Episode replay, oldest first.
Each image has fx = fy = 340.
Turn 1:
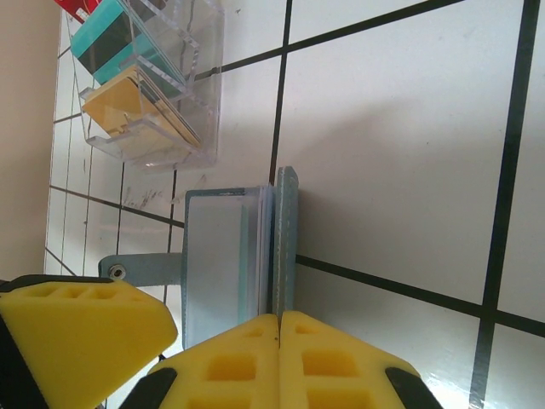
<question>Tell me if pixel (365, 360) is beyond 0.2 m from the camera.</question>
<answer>no</answer>
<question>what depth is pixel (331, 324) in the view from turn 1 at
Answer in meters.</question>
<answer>0.140</answer>
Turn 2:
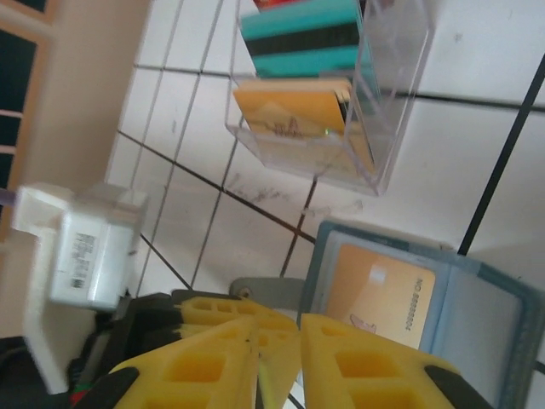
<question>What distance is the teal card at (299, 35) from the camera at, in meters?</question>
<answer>0.177</answer>
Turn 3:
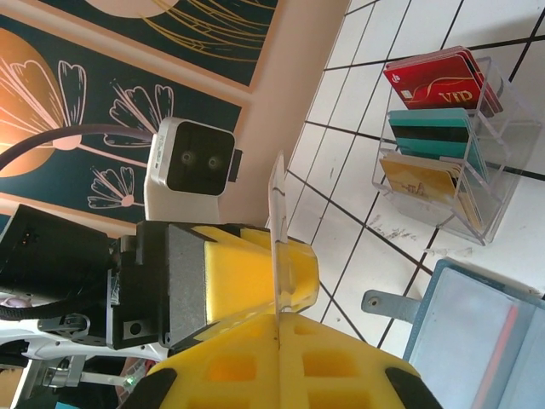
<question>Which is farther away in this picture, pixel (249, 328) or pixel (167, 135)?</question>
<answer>pixel (167, 135)</answer>
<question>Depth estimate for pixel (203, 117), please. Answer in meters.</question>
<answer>0.674</answer>
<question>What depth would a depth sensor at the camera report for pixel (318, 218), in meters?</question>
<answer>0.501</answer>
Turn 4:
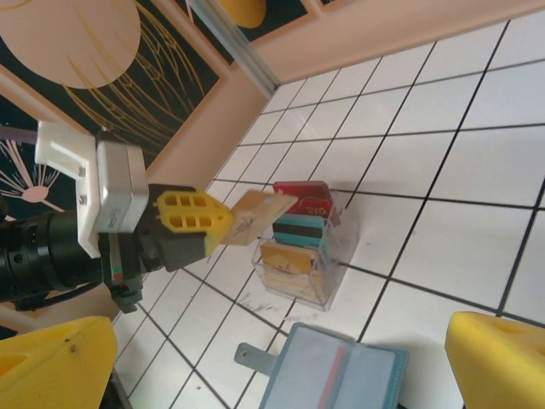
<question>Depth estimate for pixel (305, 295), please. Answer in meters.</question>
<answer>0.375</answer>
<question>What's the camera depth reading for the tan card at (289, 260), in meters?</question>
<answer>0.385</answer>
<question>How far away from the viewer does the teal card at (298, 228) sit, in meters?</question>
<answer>0.390</answer>
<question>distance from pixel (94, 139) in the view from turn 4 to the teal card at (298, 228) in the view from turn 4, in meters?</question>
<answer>0.244</answer>
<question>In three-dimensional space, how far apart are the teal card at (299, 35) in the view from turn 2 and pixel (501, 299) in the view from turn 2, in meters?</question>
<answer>0.157</answer>
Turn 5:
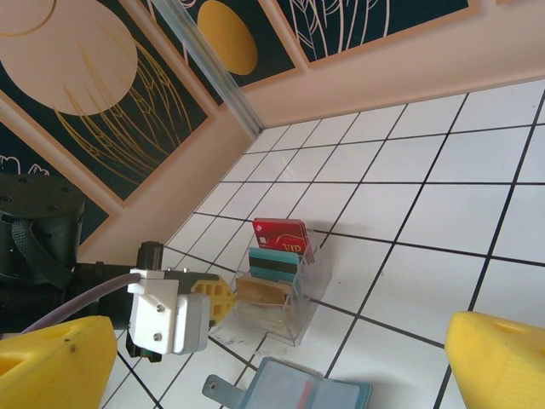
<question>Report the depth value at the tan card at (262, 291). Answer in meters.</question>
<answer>0.398</answer>
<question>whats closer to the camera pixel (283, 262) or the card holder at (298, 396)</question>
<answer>card holder at (298, 396)</answer>
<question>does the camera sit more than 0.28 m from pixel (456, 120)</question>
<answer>yes</answer>
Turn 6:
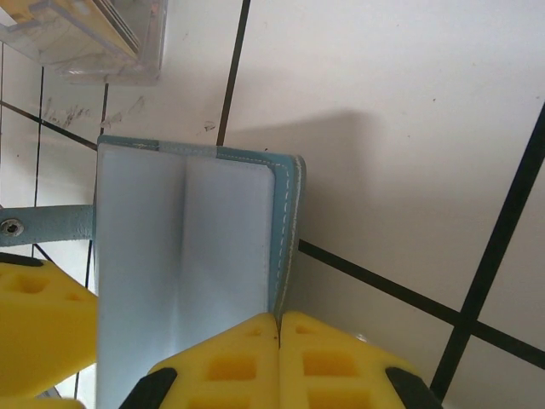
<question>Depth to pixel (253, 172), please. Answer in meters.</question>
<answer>0.099</answer>
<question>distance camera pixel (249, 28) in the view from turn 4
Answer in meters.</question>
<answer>0.791</answer>
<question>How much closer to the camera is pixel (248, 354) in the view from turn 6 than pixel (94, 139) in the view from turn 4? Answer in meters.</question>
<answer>0.126</answer>
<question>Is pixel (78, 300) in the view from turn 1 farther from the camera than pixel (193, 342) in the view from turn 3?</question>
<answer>no</answer>
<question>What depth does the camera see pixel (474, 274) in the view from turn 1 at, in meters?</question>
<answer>0.103</answer>
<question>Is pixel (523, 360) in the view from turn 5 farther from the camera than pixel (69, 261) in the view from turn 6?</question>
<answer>no</answer>
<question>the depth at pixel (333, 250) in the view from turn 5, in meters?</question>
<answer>0.444</answer>
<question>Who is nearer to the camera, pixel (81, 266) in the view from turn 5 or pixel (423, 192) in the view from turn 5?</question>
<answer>pixel (81, 266) in the view from turn 5</answer>
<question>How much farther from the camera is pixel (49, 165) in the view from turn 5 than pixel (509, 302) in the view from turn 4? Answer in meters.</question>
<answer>0.399</answer>
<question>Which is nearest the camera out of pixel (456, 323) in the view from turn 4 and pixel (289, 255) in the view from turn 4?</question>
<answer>pixel (456, 323) in the view from turn 4</answer>
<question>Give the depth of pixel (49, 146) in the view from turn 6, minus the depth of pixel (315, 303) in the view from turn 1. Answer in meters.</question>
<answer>0.098</answer>
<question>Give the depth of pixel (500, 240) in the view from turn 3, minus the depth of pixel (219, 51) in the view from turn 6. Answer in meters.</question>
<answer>0.108</answer>
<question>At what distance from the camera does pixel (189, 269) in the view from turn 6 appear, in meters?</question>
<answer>0.125</answer>
